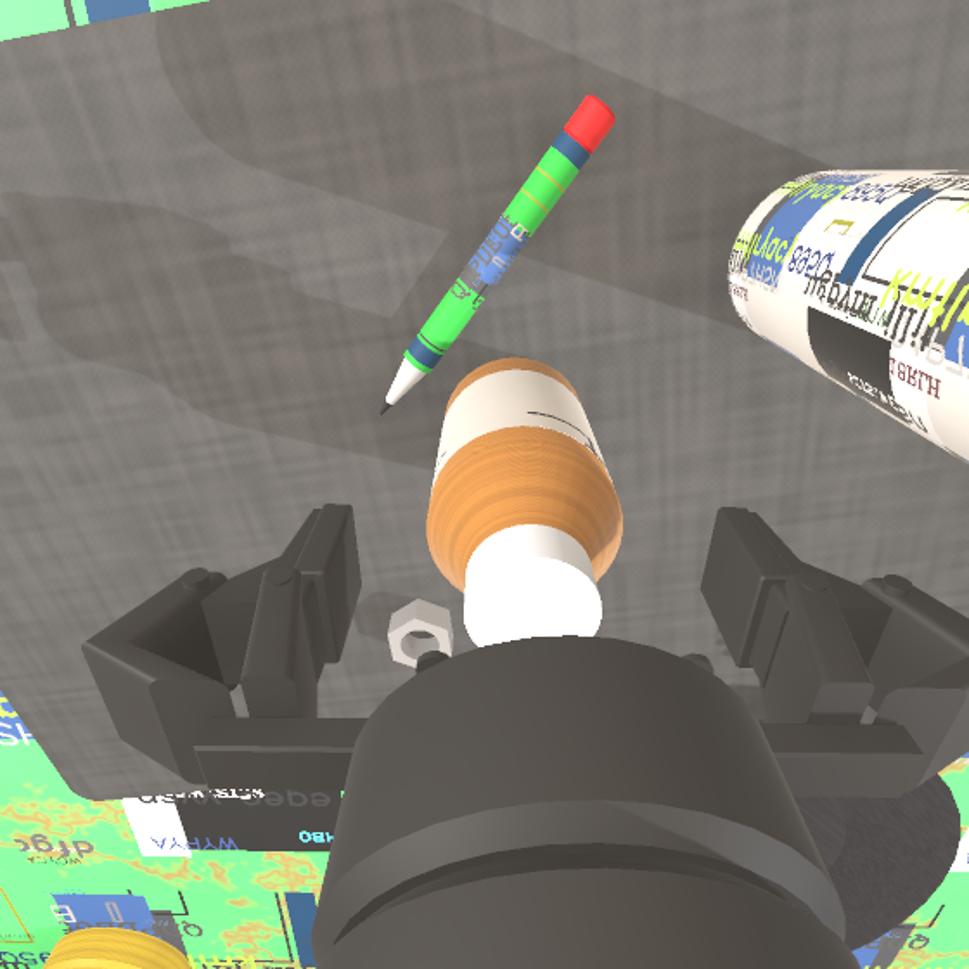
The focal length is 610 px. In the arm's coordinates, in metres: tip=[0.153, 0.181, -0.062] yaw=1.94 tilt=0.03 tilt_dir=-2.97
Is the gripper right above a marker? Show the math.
Marker: pixel (504, 241)
Going straight down, the gripper lands at: (525, 485)
Error right in the picture ≈ -0.006 m
Error up in the picture ≈ 0.057 m
Picture right, in the arm's axes = (cos(yaw), sin(yaw)) = (cos(1.94), sin(1.94)) = (-0.361, 0.933)
Picture up, in the arm's axes = (-sin(yaw), cos(yaw)) = (-0.933, -0.361)
Move = error right * picture right + error up * picture up = -0.006 * (-0.361, 0.933) + 0.057 * (-0.933, -0.361) = (-0.051, -0.026) m
New position = tip + move = (0.153, 0.181) + (-0.051, -0.026) = (0.102, 0.155) m
Length of the move = sqrt((-0.051)^2 + (-0.026)^2) = 0.057 m
Lined up (within 0.02 m)? 0.057 >= 0.02, so no
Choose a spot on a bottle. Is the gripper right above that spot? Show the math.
Bottle: pixel (521, 504)
Going straight down, the gripper lands at: (525, 485)
Error right in the picture ≈ -0.002 m
Error up in the picture ≈ 0.008 m, after correcting for the viewing angle (in raw pixels, the point is below the landing spot)
Picture right, in the arm's axes = (cos(yaw), sin(yaw)) = (cos(1.94), sin(1.94)) = (-0.361, 0.933)
Picture up, in the arm's axes = (-sin(yaw), cos(yaw)) = (-0.933, -0.361)
Move = error right * picture right + error up * picture up = -0.002 * (-0.361, 0.933) + 0.008 * (-0.933, -0.361) = (-0.007, -0.005) m
New position = tip + move = (0.153, 0.181) + (-0.007, -0.005) = (0.146, 0.176) m
Length of the move = sqrt((-0.007)^2 + (-0.005)^2) = 0.009 m
Lined up (within 0.02 m)? 0.009 < 0.02, so yes
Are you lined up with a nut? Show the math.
Nut: pixel (419, 618)
Going straight down, the gripper lands at: (525, 485)
Error right in the picture ≈ -0.039 m
Error up in the picture ≈ -0.091 m
Picture right, in the arm's axes = (cos(yaw), sin(yaw)) = (cos(1.94), sin(1.94)) = (-0.361, 0.933)
Picture up, in the arm's axes = (-sin(yaw), cos(yaw)) = (-0.933, -0.361)
Move = error right * picture right + error up * picture up = -0.039 * (-0.361, 0.933) + (-0.091) * (-0.933, -0.361) = (0.099, -0.004) m
New position = tip + move = (0.153, 0.181) + (0.099, -0.004) = (0.252, 0.177) m
Length of the move = sqrt(0.099^2 + (-0.004)^2) = 0.099 m
Lined up (within 0.02 m)? 0.099 >= 0.02, so no
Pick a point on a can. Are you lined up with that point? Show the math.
Can: pixel (867, 289)
Going straight down, the gripper lands at: (525, 485)
Error right in the picture ≈ 0.068 m
Error up in the picture ≈ 0.055 m
Picture right, in the arm's axes = (cos(yaw), sin(yaw)) = (cos(1.94), sin(1.94)) = (-0.361, 0.933)
Picture up, in the arm's axes = (-sin(yaw), cos(yaw)) = (-0.933, -0.361)
Move = error right * picture right + error up * picture up = 0.068 * (-0.361, 0.933) + 0.055 * (-0.933, -0.361) = (-0.076, 0.044) m
New position = tip + move = (0.153, 0.181) + (-0.076, 0.044) = (0.077, 0.225) m
Length of the move = sqrt((-0.076)^2 + 0.044^2) = 0.088 m
Lined up (within 0.02 m)? 0.088 >= 0.02, so no
